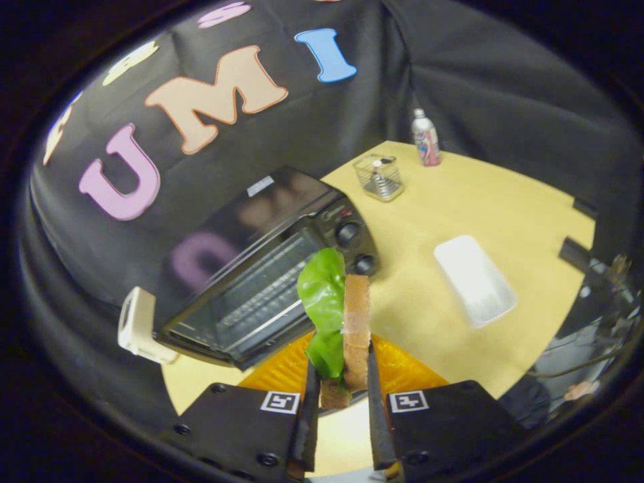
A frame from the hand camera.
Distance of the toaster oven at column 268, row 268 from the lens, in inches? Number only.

17.1

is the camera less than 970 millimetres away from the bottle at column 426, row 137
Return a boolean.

true

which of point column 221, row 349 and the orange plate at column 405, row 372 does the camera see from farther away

point column 221, row 349

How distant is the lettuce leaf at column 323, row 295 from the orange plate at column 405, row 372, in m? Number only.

0.069

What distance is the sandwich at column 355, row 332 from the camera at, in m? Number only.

0.102

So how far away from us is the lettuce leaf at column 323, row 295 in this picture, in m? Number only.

0.127

